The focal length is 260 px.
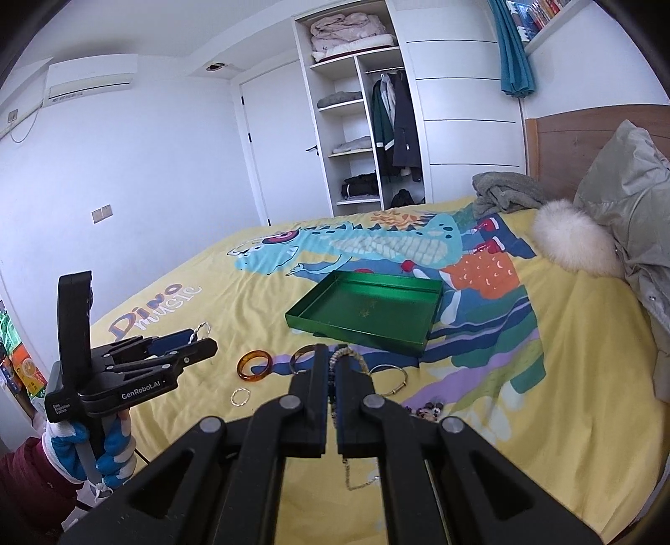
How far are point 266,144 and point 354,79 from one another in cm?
115.6

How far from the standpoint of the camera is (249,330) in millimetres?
587

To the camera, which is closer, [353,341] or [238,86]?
[353,341]

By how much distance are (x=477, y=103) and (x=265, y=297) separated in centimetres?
166.5

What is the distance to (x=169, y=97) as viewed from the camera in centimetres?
152.6

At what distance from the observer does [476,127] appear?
122.2 centimetres

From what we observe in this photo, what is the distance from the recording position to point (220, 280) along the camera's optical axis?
2.938ft

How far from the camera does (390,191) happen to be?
1883 mm

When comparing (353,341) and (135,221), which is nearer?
(353,341)

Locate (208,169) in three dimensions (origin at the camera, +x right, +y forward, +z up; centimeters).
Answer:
(-120.8, 213.8, 111.0)

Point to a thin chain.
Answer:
(349, 486)

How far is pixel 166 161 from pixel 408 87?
1996 millimetres

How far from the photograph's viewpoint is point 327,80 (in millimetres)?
1674

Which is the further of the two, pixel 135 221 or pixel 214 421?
pixel 135 221

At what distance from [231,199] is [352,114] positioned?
148.4 cm

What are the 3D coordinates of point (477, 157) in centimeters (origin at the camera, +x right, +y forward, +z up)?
(93.7, 131.8, 80.4)

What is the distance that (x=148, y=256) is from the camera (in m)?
1.671

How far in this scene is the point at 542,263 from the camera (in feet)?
1.343
